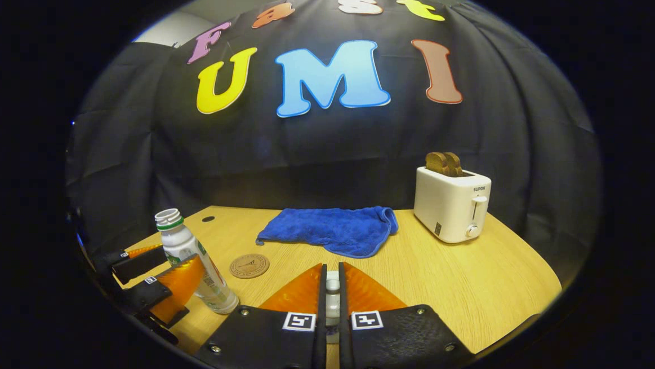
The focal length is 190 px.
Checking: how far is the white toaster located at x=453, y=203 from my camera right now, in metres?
0.302 metres

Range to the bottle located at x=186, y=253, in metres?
0.147 metres

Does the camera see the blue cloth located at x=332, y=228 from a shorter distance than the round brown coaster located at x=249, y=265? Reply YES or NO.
NO

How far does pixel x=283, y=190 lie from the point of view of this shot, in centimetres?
63.9 centimetres

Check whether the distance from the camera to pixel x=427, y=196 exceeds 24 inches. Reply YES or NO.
NO

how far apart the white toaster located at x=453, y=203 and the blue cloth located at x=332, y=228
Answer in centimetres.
29.4 centimetres

